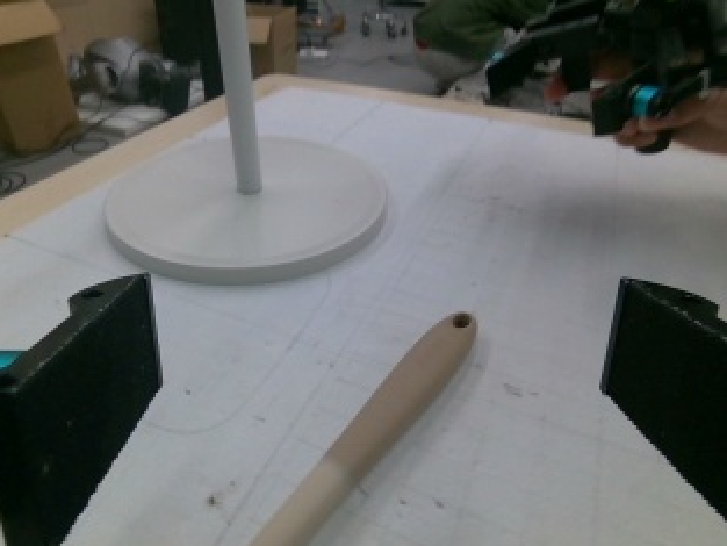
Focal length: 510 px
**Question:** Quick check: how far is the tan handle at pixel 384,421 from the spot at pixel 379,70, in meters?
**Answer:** 2.962 m.

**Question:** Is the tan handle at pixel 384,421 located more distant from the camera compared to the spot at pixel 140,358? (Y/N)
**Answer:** Y.

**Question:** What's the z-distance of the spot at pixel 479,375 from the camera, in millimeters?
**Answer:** 257 mm.

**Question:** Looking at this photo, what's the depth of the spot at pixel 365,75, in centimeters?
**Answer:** 282.0 cm.

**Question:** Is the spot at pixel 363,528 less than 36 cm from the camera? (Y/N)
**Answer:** Y.

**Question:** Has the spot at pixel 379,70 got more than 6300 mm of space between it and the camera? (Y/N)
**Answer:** N.

